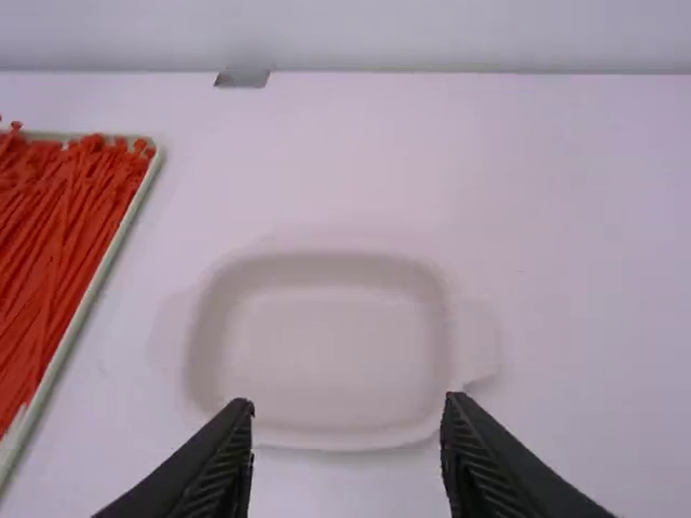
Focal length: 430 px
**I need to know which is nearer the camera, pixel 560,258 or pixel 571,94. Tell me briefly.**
Looks like pixel 560,258.

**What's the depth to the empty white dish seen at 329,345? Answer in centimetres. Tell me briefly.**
Looks like 32.3 cm.

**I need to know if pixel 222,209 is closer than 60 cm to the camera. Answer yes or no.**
yes

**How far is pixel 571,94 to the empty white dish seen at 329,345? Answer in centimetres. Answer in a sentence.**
It comes to 38.0 cm.

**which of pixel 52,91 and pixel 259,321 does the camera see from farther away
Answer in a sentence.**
The farther one is pixel 52,91.

